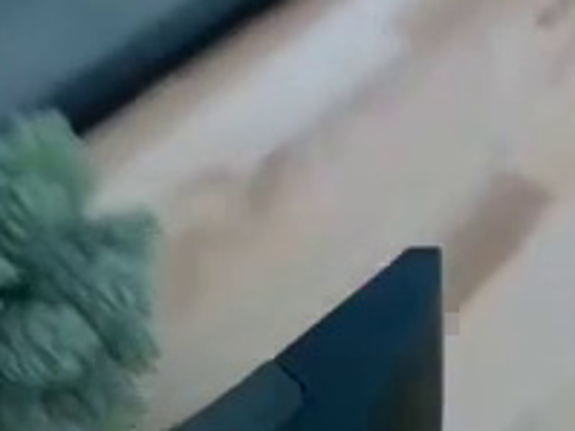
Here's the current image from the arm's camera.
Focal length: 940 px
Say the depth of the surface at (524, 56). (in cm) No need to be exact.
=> 45 centimeters.
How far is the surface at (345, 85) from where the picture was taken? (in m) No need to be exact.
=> 0.47 meters.
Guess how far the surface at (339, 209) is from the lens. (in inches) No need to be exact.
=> 16 inches.
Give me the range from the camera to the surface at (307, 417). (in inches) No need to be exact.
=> 3 inches.
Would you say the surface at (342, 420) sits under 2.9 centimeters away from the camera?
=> No.
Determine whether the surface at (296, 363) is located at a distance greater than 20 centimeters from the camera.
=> No.
